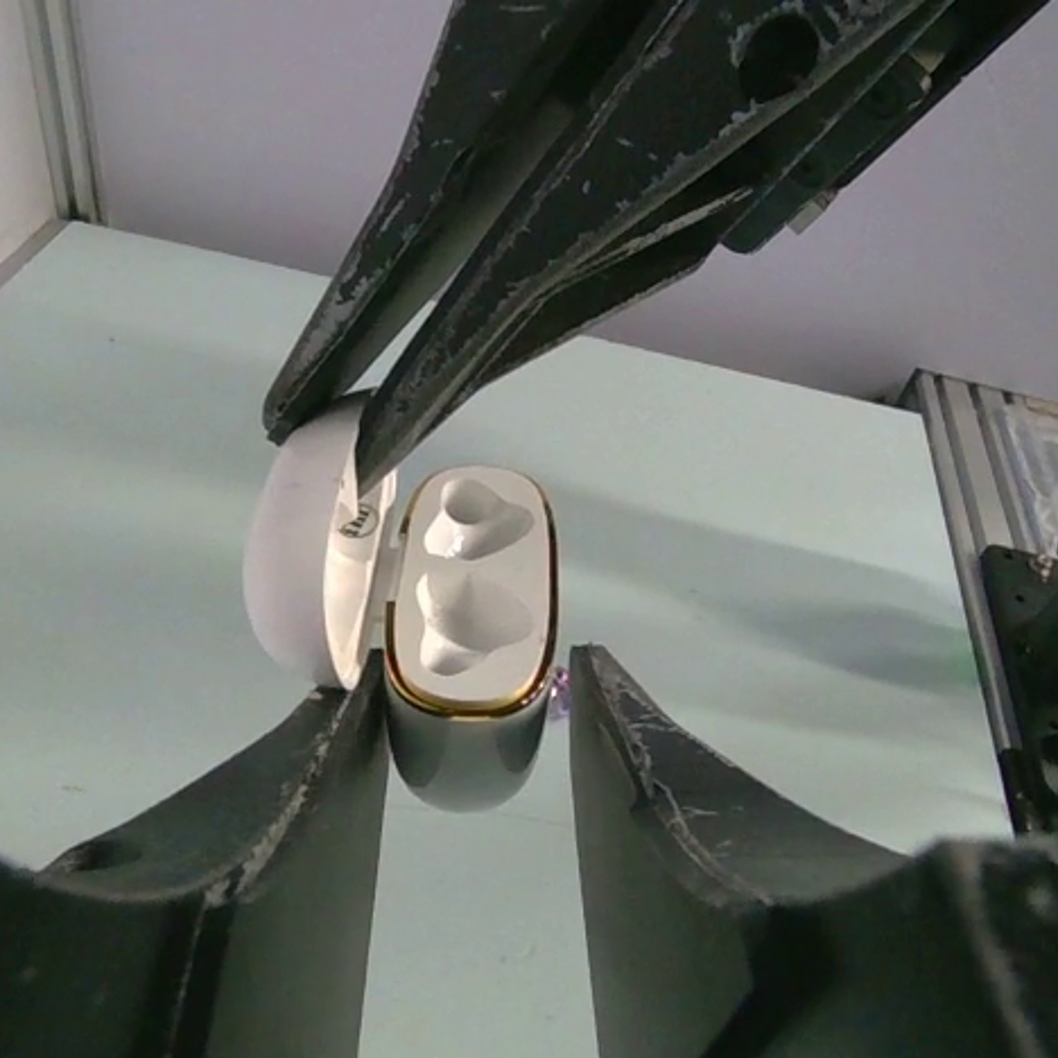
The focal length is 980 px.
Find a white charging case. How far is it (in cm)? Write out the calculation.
Location: (437, 593)
Endpoints: (252, 527), (547, 674)
Span in the image = sqrt((547 - 252)**2 + (674 - 527)**2) = 330 px
True span ~ 4.2 cm
Depth = focal length * true span / span in the image = 980 * 4.2 / 330 = 12.5 cm
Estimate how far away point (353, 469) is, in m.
0.134
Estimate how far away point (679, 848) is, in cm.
7.6
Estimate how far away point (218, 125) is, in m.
0.774
